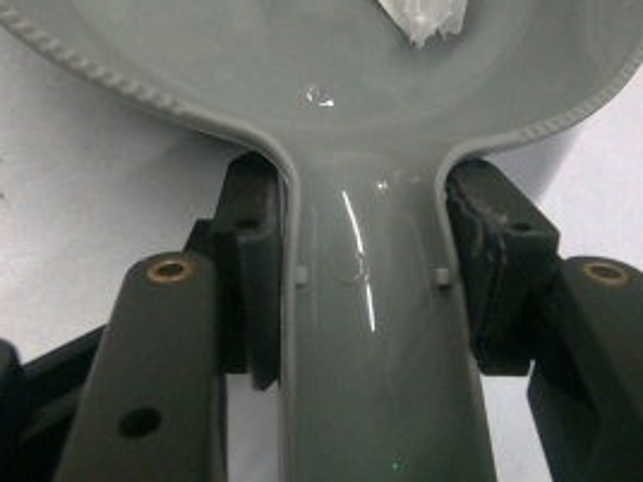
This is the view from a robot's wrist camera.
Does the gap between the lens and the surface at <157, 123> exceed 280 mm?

No

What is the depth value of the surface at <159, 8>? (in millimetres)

121 mm

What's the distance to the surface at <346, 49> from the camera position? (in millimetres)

132 mm

